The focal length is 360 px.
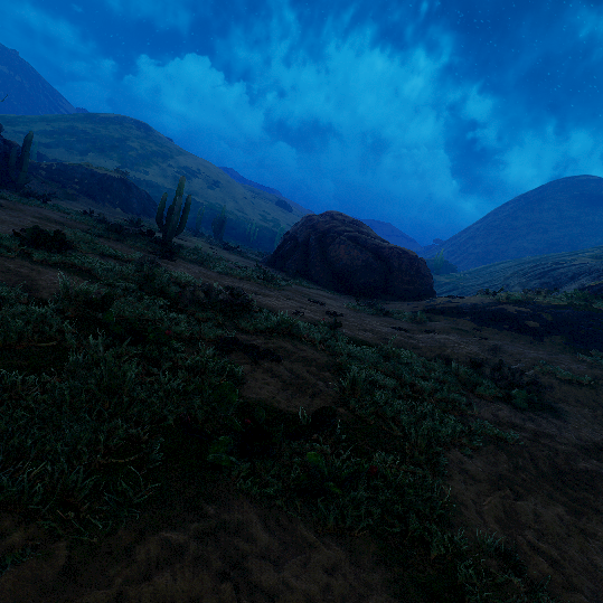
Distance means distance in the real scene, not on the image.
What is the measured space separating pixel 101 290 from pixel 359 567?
18.3ft

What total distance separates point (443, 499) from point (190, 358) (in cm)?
280

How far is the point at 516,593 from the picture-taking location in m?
2.17

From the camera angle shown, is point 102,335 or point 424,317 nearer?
point 102,335

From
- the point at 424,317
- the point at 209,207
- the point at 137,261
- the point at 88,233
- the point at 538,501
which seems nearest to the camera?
the point at 538,501

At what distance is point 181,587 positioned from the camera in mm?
1556

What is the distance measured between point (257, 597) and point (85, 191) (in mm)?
35386

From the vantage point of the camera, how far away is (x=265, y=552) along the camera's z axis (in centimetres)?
191

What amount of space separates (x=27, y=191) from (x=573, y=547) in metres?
24.1

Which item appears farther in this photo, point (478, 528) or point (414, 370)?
point (414, 370)

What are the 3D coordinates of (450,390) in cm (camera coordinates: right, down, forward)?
(247, 150, 600)

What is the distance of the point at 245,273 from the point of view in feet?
43.8

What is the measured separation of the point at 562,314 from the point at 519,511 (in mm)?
13985

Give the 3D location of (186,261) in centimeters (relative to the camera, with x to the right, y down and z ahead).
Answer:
(-420, -145, 1292)

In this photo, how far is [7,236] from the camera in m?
7.30

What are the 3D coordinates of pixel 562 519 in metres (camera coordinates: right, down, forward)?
(2.36, 1.98, 3.26)

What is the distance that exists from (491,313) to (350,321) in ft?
25.2

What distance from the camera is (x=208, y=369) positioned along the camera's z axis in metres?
3.86

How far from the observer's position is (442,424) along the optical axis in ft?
14.0

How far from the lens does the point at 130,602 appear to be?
1435mm

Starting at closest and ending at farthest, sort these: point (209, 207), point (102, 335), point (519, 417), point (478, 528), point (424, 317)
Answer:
point (478, 528) < point (102, 335) < point (519, 417) < point (424, 317) < point (209, 207)

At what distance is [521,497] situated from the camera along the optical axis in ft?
11.2

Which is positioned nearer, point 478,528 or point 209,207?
point 478,528
